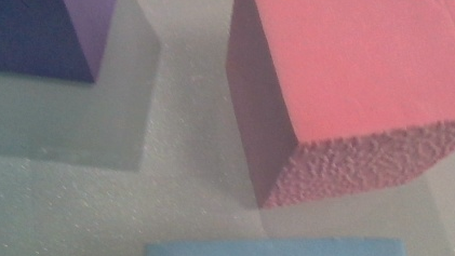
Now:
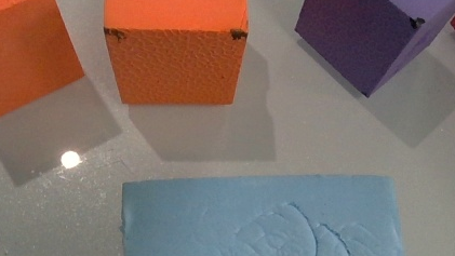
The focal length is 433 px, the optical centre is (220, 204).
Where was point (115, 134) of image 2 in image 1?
out of view
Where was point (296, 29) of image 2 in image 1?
out of view
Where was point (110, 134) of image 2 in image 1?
out of view
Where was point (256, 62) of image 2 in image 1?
out of view
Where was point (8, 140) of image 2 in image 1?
out of view
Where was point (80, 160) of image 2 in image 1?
out of view
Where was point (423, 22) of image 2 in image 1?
out of view
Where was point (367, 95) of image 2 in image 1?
out of view
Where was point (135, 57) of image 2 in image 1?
out of view
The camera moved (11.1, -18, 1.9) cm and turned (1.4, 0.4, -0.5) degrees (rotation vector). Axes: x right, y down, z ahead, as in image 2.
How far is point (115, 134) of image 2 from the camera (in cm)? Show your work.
Match in image 1: out of view, so can't triangulate
Depth ~ 22.7 cm
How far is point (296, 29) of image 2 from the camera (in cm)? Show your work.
Match in image 1: out of view, so can't triangulate
Depth ~ 25.5 cm
